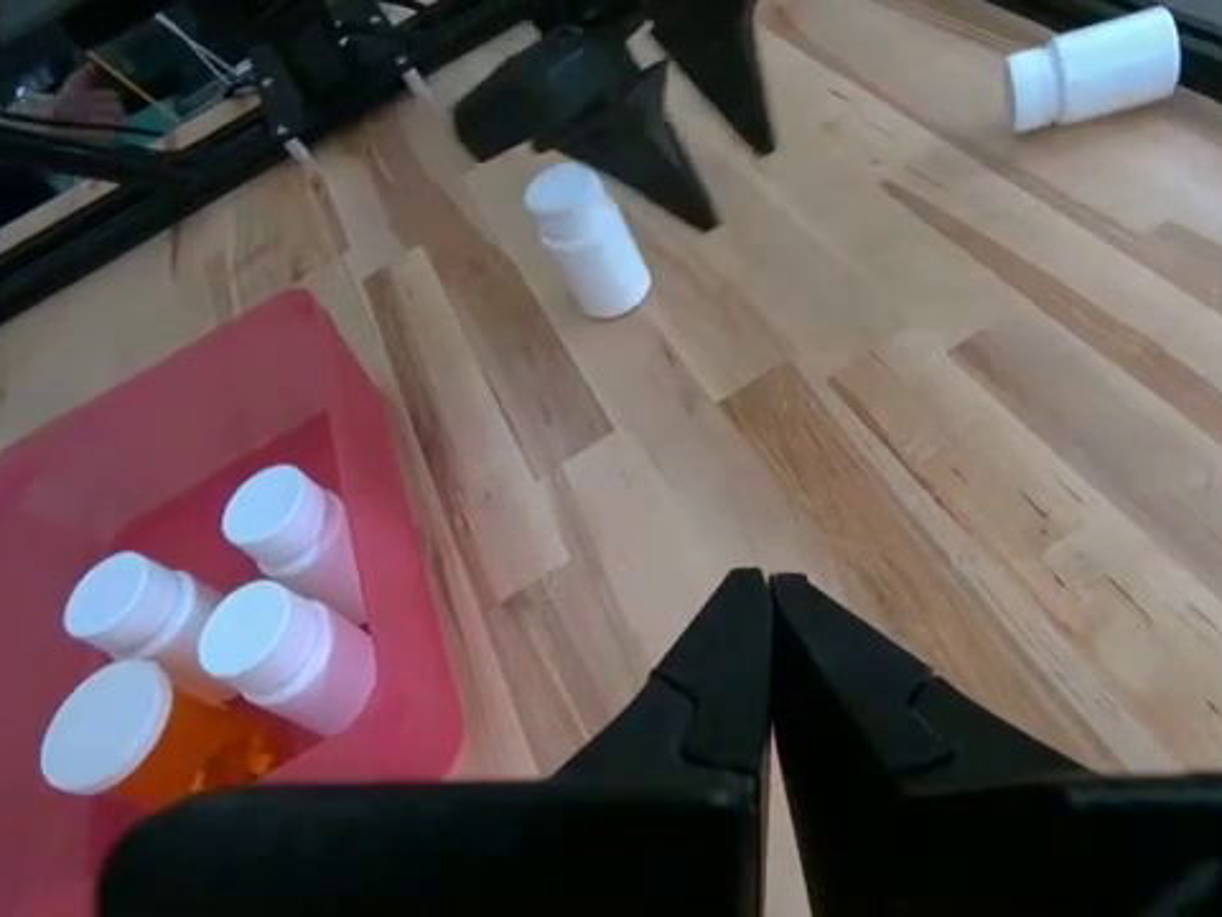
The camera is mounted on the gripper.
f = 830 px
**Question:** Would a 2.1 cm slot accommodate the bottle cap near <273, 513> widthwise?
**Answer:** no

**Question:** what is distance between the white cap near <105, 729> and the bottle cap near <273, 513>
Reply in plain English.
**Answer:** Around 8.9 cm.

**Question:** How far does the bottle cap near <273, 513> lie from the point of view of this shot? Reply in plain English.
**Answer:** Maybe 30.9 cm.

